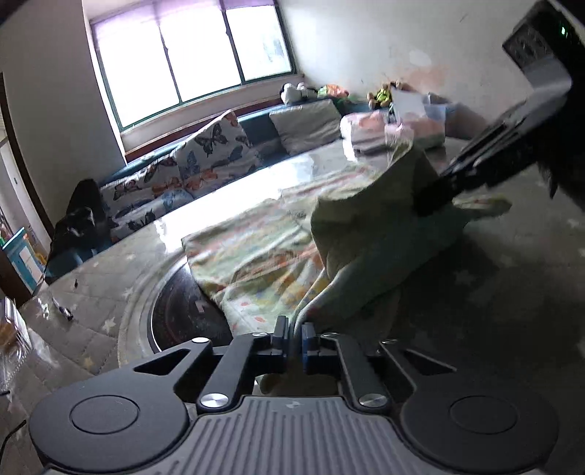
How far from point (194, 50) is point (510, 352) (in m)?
3.146

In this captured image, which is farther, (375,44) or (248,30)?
(248,30)

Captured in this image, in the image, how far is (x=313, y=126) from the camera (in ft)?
6.552

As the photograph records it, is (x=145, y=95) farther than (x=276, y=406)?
Yes

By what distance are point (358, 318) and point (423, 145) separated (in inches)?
18.71

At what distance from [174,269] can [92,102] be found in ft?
6.486

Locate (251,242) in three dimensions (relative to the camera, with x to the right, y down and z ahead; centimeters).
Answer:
(-5.7, -2.0, 35.6)

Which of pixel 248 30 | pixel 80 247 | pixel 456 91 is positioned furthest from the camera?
pixel 248 30

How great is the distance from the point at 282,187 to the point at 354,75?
7.502 feet

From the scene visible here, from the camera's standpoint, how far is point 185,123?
2232mm

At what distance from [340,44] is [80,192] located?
2498mm

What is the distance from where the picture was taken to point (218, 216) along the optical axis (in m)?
0.449

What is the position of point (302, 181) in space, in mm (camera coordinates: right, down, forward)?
(13, -142, 495)

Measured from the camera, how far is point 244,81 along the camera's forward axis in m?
2.447

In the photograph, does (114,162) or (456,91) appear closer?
(456,91)

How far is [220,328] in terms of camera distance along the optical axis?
244 millimetres

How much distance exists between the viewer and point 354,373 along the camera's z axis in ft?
0.246

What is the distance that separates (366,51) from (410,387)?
256.6 cm

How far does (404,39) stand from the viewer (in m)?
1.433

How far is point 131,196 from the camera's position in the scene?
5.056ft

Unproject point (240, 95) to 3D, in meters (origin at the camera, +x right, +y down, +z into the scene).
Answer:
(-0.555, -1.654, 2.398)

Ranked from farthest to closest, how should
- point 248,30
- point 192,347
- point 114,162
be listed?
point 248,30 → point 114,162 → point 192,347

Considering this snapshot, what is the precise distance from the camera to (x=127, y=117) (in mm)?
2029
